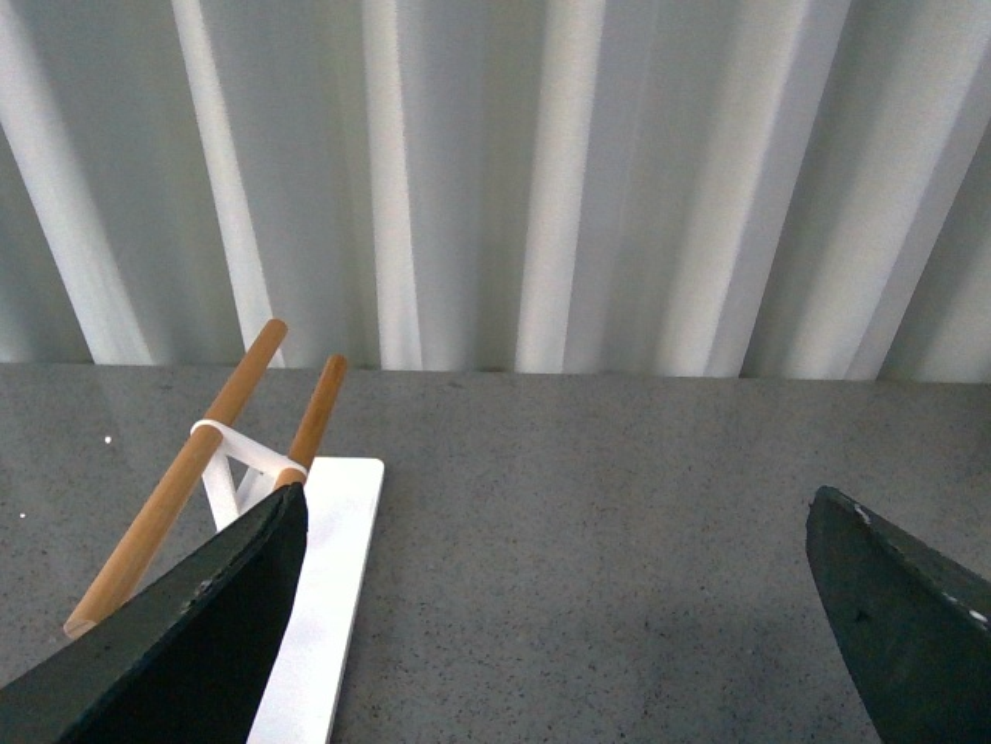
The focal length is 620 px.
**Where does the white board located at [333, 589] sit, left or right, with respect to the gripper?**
left

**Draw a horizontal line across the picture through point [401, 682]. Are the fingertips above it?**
yes

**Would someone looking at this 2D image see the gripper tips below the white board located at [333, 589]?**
no

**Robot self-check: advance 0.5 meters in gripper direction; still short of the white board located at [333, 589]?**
no

